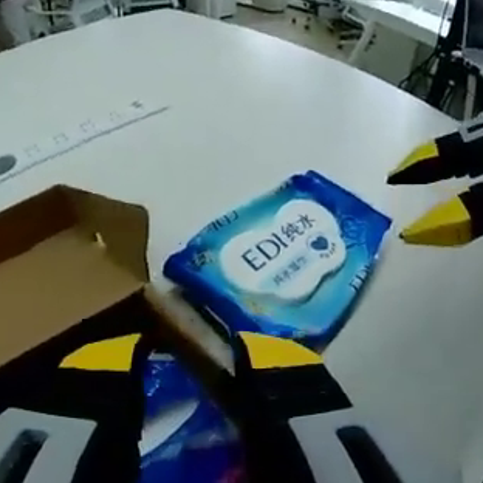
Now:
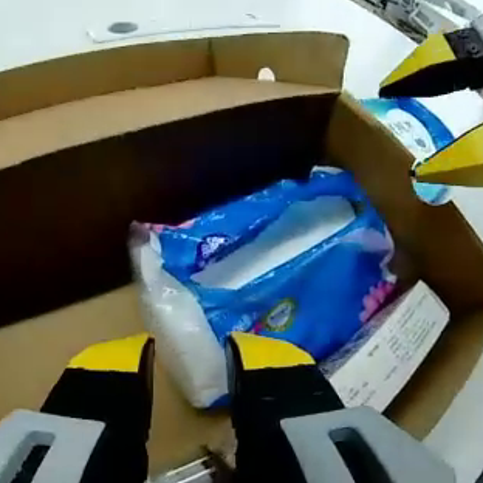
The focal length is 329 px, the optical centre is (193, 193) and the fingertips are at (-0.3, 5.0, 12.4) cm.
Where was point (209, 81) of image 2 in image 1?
[62, 241]
